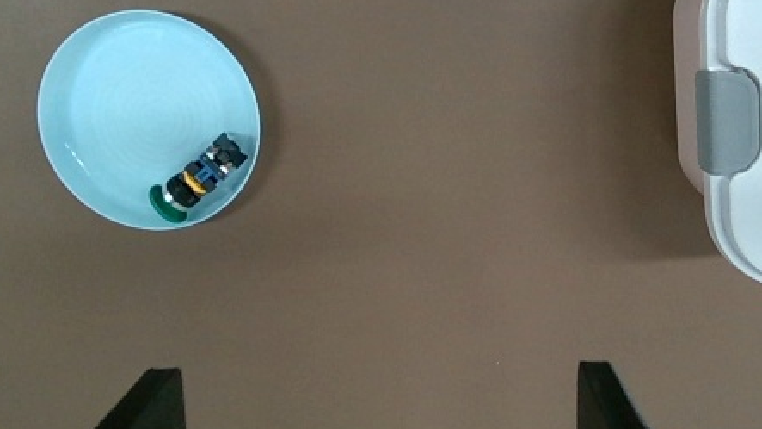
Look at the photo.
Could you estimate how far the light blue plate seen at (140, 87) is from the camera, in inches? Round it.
22 inches, roughly.
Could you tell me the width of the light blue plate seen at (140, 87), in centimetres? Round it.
It measures about 19 centimetres.
